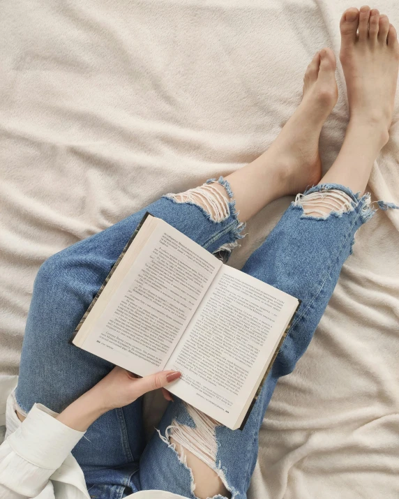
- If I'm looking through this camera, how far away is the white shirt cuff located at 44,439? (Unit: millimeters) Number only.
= 867
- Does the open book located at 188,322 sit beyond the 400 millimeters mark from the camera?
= yep
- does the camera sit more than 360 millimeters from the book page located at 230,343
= yep
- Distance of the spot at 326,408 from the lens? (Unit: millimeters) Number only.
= 1021
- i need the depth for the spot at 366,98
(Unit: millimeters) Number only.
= 1043
